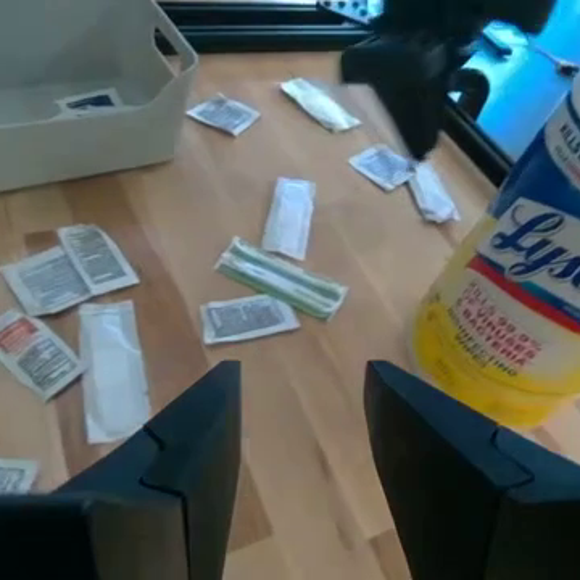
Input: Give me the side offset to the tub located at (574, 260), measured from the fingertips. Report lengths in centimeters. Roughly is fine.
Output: 12 centimeters right or so.
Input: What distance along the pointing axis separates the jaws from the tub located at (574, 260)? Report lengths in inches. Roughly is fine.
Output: I'd say 5 inches.
